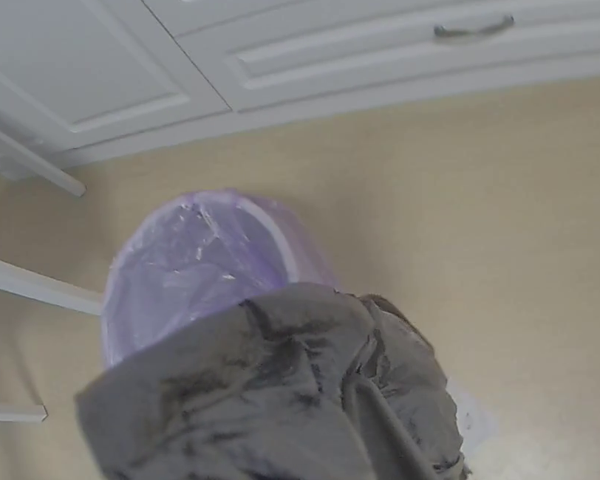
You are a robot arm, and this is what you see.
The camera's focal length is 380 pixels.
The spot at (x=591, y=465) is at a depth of 381 millimeters.
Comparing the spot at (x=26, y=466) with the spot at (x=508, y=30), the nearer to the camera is the spot at (x=508, y=30).
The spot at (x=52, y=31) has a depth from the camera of 441 millimeters.
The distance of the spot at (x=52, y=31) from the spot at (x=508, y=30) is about 643 millimeters.
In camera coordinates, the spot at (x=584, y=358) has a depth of 421 millimeters.
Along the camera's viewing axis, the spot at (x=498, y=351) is 465 millimeters out.
